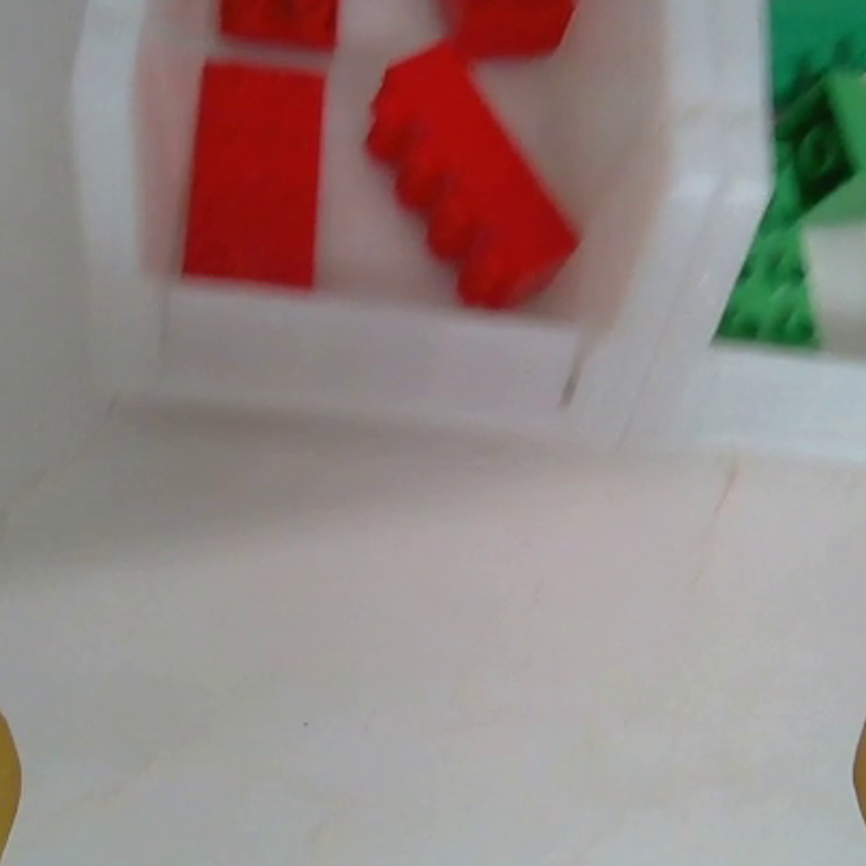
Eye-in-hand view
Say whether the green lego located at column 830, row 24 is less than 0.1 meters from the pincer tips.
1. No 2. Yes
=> 1.
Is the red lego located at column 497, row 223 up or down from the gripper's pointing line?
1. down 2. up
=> 2.
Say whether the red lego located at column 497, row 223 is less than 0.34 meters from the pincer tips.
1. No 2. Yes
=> 2.
